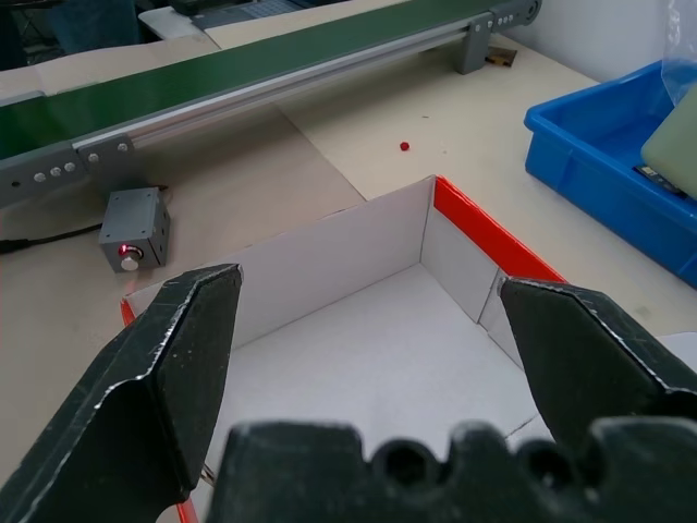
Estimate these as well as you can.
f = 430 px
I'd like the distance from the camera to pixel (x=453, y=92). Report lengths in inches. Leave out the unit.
20.7
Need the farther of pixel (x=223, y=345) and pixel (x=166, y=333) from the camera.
pixel (x=223, y=345)
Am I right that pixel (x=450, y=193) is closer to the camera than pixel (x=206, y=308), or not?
no
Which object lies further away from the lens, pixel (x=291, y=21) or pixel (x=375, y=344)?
pixel (x=291, y=21)
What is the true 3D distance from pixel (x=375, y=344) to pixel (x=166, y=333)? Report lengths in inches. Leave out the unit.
9.2
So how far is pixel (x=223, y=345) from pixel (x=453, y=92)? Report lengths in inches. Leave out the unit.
20.4
